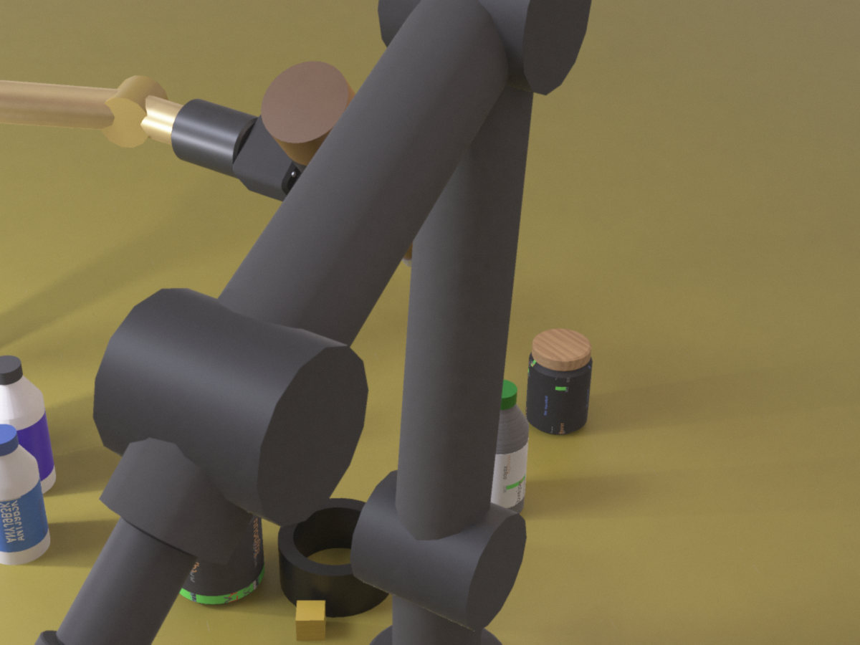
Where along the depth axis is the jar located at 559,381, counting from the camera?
Around 1.38 metres.

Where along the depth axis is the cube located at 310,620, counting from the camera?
Around 1.16 metres.

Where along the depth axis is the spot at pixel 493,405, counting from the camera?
Around 0.96 metres.

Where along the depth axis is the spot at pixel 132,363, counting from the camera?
Around 0.66 metres.

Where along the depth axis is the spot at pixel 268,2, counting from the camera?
Around 2.51 metres.

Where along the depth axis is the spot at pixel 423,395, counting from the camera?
Around 0.95 metres.

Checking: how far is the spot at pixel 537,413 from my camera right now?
Around 1.41 metres.

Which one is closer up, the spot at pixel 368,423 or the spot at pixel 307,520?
The spot at pixel 307,520.

